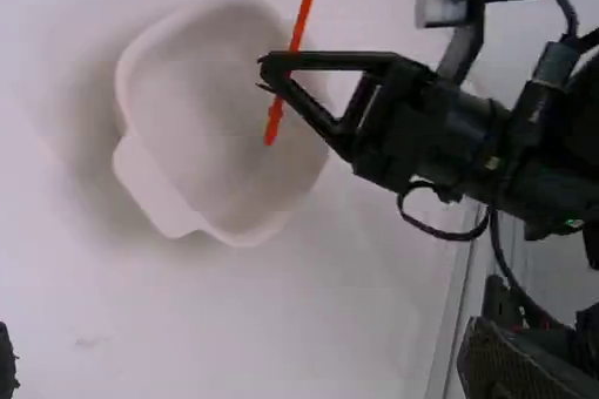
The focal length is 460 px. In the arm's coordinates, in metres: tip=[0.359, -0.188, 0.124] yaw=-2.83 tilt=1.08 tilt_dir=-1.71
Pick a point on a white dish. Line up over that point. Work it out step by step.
White dish: at (193, 161)
Spot straight below the gripper: (12, 375)
Offset right in the picture ≈ 0.087 m
Offset up in the picture ≈ 0.138 m
Picture right, in the arm's axes = (cos(yaw), sin(yaw)) = (cos(-2.83), sin(-2.83)) = (-0.952, -0.307)
Picture up, in the arm's axes = (-sin(yaw), cos(yaw)) = (0.307, -0.952)
Move = offset right × picture right + offset up × picture up = 0.087 × (-0.952, -0.307) + 0.138 × (0.307, -0.952) = (-0.040, -0.158) m
New position = tip + move = (0.359, -0.188) + (-0.040, -0.158) = (0.319, -0.346) m
Distance to move = √((-0.040)² + (-0.158)²) = 0.163 m
Lined up already (within 0.02 m)? 0.163 ≥ 0.02, so no
